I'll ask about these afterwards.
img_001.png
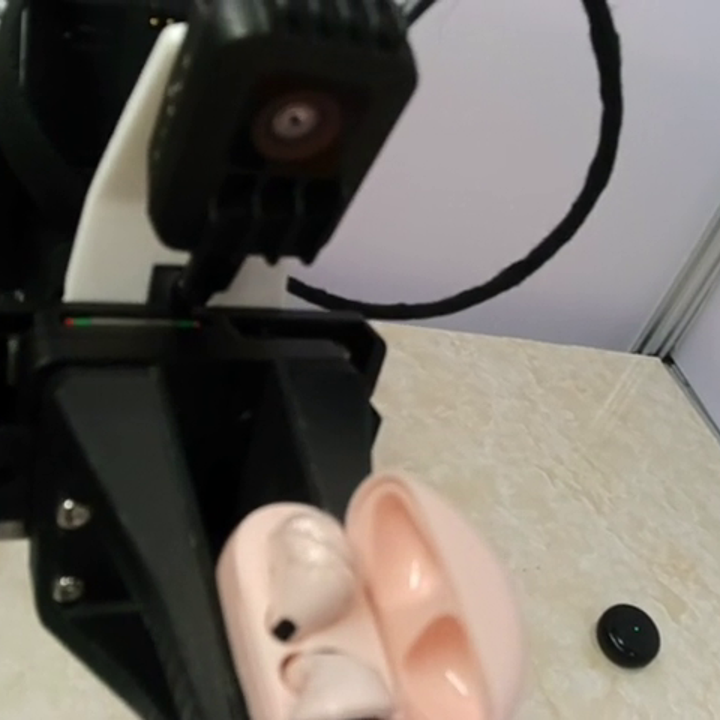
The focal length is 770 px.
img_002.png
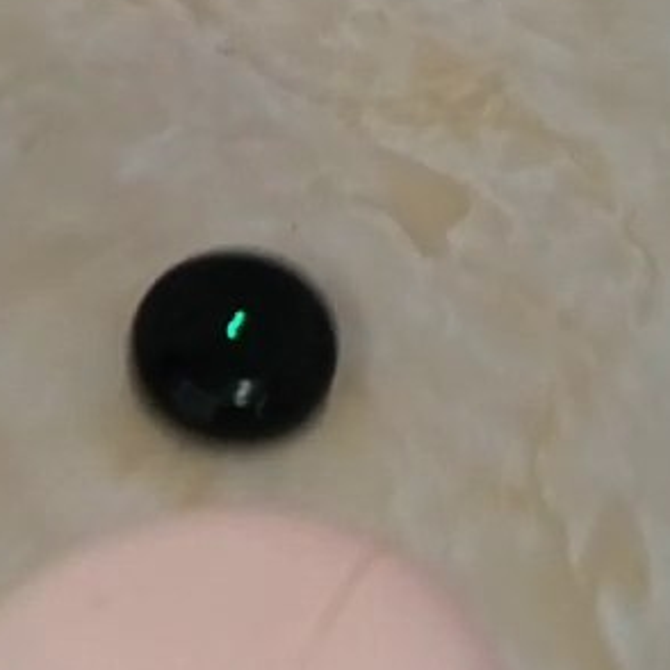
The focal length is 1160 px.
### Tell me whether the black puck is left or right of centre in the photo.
left

